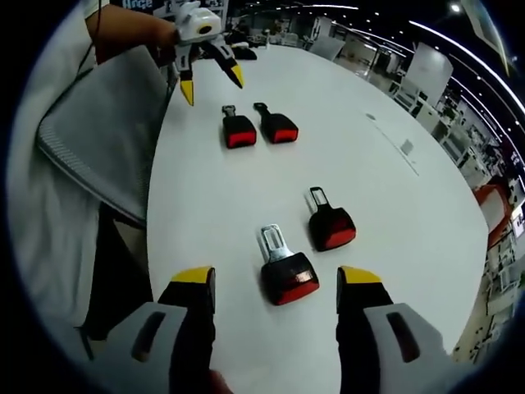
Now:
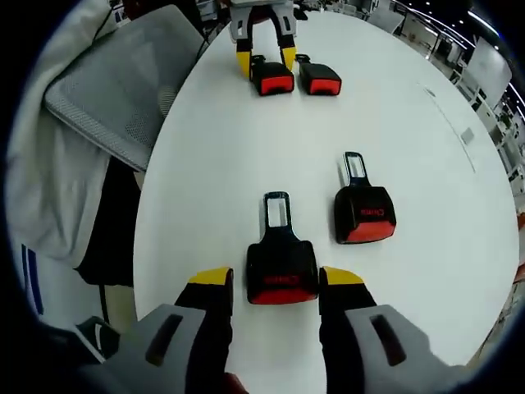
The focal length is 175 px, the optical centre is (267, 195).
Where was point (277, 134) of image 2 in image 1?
[255, 181]
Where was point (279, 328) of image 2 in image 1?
[297, 323]
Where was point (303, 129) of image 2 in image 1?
[273, 174]
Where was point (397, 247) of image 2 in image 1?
[361, 245]
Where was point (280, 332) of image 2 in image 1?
[300, 325]
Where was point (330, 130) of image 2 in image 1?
[294, 171]
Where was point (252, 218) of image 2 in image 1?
[254, 248]
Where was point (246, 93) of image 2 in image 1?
[221, 146]
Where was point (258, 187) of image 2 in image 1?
[252, 224]
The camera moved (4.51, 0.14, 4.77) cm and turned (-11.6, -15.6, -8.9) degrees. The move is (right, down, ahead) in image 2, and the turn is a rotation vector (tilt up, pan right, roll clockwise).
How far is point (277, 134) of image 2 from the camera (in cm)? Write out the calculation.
Match in image 1: (255, 181)
Lens distortion: small
Without the rotation = (255, 181) rotated by (11.6, 15.6, 8.9) degrees = (309, 146)
Parallax in x = 309 - 277 = 32 px
Pixels from centre = 309 - 267 = 42 px
Depth = (focal length * move right - pixels from centre * move ahead) / parallax = (175 * 4.51 - 42 * 4.77) / 32 = (789.25 - 200.34) / 32 = 588.91 / 32 = 18.4 cm
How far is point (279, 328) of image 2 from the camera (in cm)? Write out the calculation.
Match in image 1: (297, 323)
Lens distortion: too large to triangulate
Depth by eye ~ 11.1 cm
